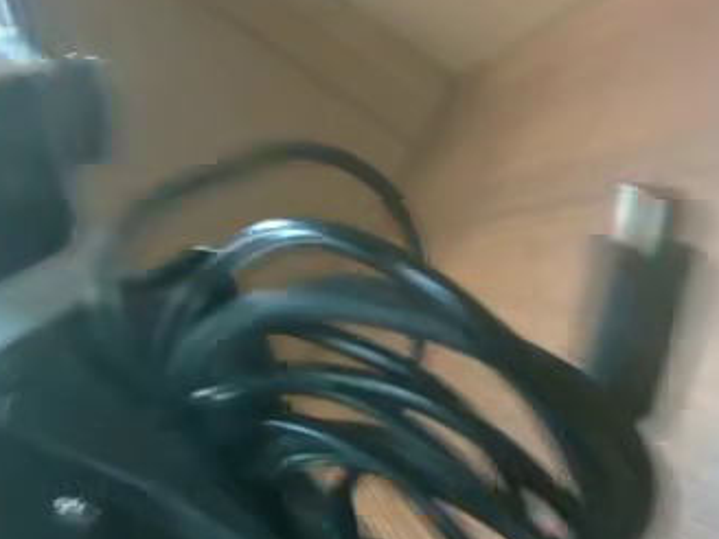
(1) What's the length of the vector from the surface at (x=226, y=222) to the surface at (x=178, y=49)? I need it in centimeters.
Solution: Just about 24cm.
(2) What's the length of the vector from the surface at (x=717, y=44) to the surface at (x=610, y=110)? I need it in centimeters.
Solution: Just about 10cm.
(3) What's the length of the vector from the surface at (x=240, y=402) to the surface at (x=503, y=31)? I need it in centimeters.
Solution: Just about 82cm.
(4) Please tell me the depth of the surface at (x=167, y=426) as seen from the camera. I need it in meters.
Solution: It's about 0.14m away.
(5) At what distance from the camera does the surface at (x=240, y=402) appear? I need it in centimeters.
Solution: The surface at (x=240, y=402) sits about 13cm away.
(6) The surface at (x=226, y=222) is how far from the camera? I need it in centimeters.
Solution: 96cm, roughly.
